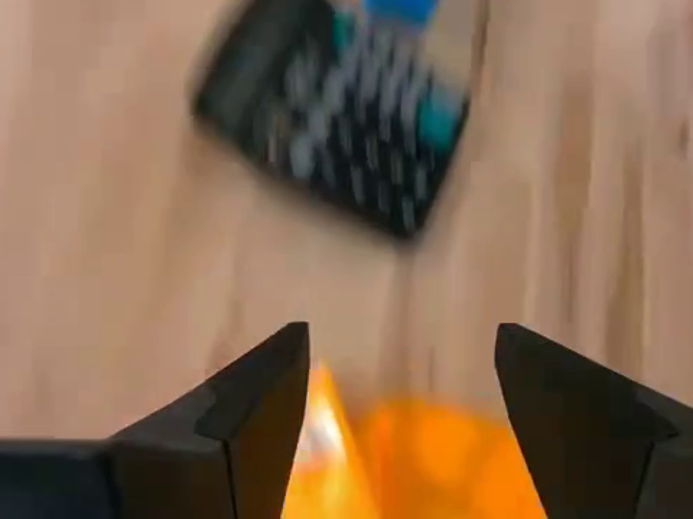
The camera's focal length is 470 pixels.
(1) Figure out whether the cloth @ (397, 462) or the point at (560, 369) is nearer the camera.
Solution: In the comparison between the point at (560, 369) and the cloth @ (397, 462), the closer to the camera is the point at (560, 369).
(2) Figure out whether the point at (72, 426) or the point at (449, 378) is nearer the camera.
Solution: In the comparison between the point at (449, 378) and the point at (72, 426), the closer to the camera is the point at (72, 426).
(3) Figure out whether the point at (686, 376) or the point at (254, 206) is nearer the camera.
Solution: In the comparison between the point at (254, 206) and the point at (686, 376), the closer to the camera is the point at (254, 206).
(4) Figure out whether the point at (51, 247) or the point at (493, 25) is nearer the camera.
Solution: In the comparison between the point at (493, 25) and the point at (51, 247), the closer to the camera is the point at (51, 247).
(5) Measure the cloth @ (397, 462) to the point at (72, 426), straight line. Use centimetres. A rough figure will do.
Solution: Taking depth into account, the cloth @ (397, 462) and the point at (72, 426) are 16 cm apart.
